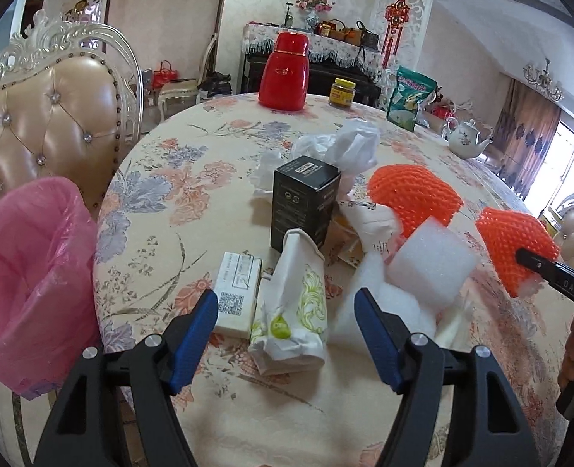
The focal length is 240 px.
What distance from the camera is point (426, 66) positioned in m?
2.60

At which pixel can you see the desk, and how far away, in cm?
(179,194), 26.4 cm

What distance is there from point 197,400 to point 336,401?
0.306 ft

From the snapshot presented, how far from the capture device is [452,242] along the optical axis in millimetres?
172

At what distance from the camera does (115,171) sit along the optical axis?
444 mm

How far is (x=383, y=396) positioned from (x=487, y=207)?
0.831ft

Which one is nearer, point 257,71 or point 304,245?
point 304,245

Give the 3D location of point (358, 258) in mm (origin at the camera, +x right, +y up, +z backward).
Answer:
(66, -23, -213)

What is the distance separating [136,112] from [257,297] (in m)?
0.51

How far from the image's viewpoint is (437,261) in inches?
6.50

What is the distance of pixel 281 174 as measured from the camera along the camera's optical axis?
173mm

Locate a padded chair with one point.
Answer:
(51,121)

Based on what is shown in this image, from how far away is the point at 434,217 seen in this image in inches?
7.64

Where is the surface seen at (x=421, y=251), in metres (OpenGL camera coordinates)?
(0.110, -0.015, -0.172)

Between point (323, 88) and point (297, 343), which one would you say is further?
point (323, 88)

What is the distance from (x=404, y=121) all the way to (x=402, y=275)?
81.9cm

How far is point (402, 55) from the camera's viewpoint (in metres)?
1.80

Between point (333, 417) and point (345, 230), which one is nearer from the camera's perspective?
point (333, 417)

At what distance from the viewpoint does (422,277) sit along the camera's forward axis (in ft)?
0.55
